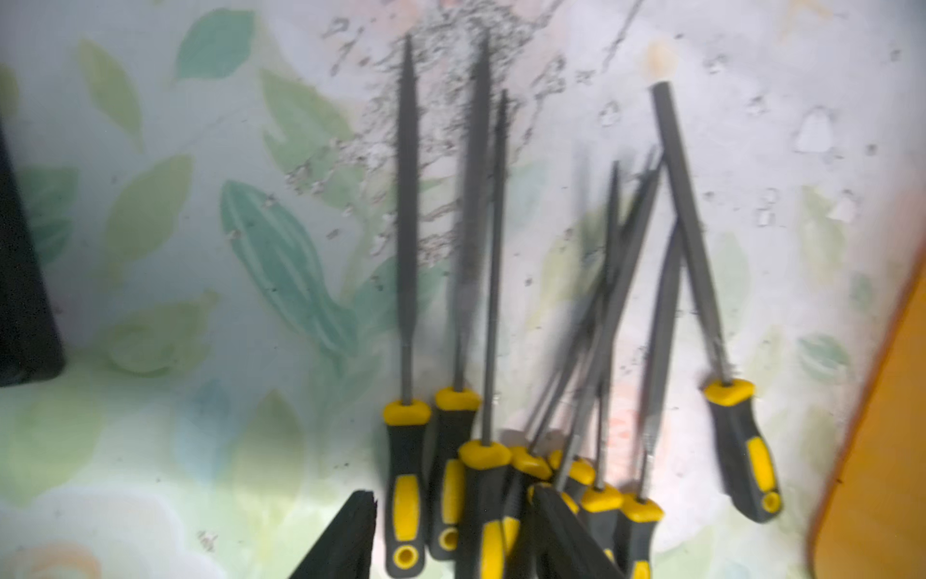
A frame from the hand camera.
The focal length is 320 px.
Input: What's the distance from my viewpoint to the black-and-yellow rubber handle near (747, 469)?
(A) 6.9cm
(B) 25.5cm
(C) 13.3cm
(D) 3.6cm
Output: (C)
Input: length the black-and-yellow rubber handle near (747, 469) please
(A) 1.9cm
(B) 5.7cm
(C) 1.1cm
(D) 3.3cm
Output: (B)
